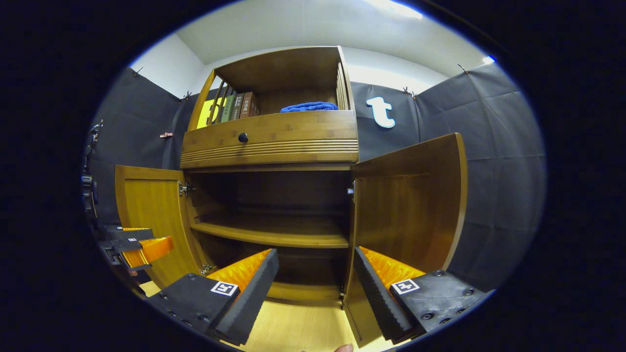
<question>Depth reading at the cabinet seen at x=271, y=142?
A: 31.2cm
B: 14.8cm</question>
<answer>A</answer>
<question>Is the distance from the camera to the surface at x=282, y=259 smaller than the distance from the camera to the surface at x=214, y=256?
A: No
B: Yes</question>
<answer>A</answer>
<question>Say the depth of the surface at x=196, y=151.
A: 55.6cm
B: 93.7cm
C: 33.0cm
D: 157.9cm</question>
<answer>C</answer>
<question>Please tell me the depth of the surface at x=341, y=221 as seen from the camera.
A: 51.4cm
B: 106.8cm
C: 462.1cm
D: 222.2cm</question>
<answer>A</answer>
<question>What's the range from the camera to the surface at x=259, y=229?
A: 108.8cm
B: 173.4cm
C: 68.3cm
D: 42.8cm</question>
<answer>D</answer>
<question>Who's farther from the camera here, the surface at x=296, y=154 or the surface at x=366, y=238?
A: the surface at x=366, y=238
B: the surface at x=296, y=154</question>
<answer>B</answer>
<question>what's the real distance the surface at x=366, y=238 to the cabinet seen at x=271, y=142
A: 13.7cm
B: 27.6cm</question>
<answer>B</answer>
